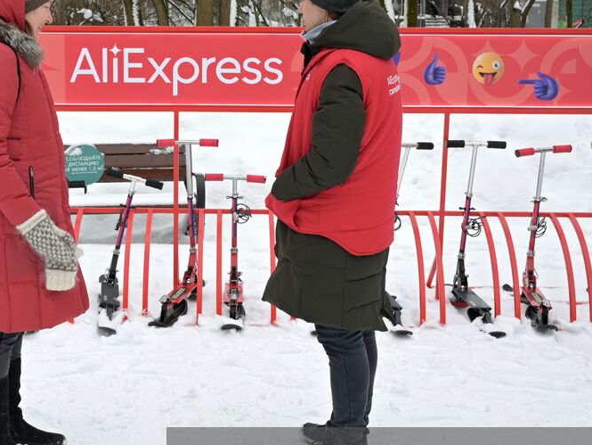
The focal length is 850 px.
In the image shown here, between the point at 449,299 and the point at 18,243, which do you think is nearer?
the point at 18,243

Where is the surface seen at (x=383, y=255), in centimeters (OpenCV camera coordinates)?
(33, 13, 343)

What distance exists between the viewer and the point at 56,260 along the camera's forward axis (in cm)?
310

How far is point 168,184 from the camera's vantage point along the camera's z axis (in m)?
8.59

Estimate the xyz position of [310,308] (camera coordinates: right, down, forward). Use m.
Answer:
(0.05, 0.33, 3.32)

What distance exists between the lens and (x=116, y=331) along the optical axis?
5.26m

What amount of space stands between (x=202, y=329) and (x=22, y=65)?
106 inches

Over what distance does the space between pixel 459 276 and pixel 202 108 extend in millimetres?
2108

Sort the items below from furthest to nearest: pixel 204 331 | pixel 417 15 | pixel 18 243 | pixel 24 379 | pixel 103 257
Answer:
pixel 417 15 > pixel 103 257 > pixel 204 331 > pixel 24 379 > pixel 18 243

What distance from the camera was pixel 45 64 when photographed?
5.69 meters

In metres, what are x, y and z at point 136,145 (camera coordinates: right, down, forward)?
(-1.49, -0.72, 7.90)

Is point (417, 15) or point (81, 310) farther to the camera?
point (417, 15)

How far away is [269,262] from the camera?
7.04 m

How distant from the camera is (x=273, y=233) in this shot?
7.22 metres

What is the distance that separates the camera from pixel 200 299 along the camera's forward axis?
5560mm

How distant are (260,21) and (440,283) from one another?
25.9 meters

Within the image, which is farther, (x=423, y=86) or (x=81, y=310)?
(x=423, y=86)

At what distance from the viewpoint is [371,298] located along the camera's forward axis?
3371mm

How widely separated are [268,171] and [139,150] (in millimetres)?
2616

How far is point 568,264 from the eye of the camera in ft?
18.5

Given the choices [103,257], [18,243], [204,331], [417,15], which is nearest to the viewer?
[18,243]

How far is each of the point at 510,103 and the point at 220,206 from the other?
4.08 m

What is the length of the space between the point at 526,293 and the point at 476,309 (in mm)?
379
